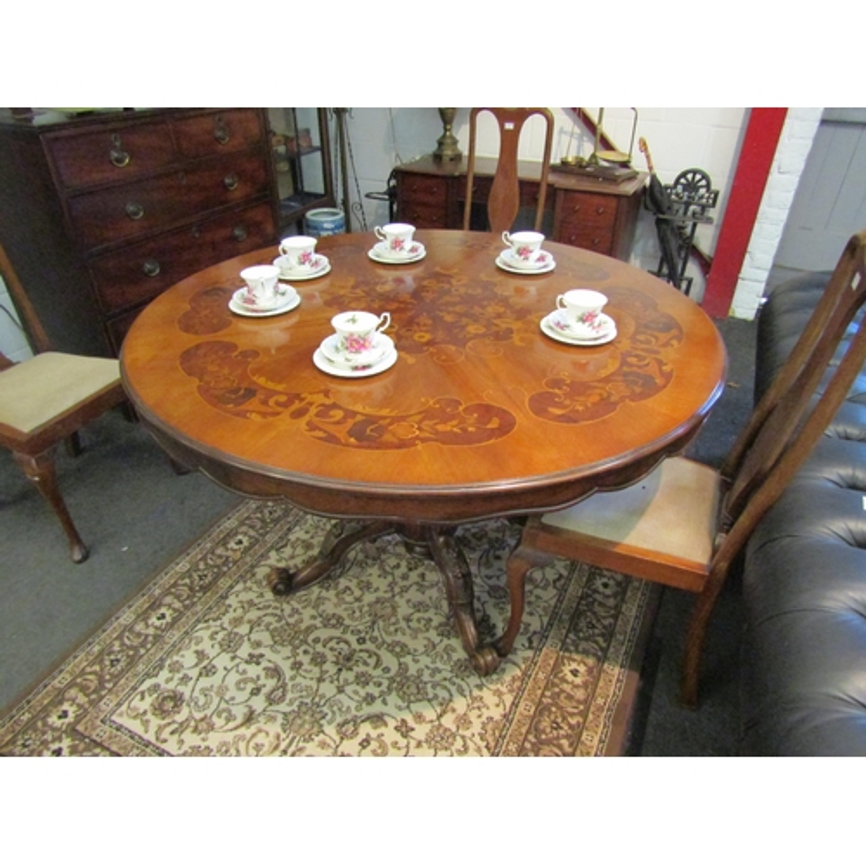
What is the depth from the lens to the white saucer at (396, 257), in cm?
163.8
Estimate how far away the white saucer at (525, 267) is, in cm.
157.4
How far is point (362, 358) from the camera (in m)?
1.094
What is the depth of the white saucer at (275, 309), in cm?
132.3
